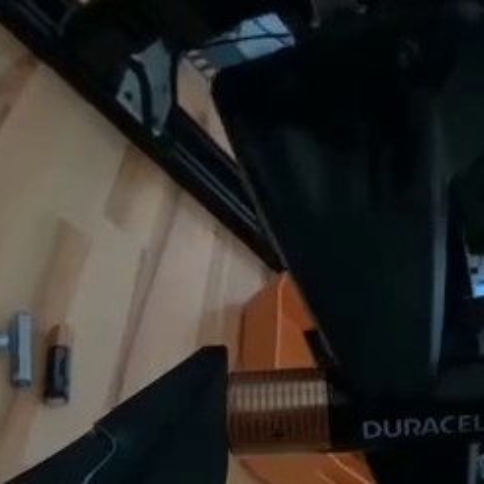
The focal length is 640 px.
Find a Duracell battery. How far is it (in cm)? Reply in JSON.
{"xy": [60, 335], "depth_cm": 38.3}
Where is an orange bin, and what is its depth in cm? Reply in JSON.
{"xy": [323, 479], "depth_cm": 47.7}
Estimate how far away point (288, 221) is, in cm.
10.9
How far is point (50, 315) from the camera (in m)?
0.40
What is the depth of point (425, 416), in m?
0.10
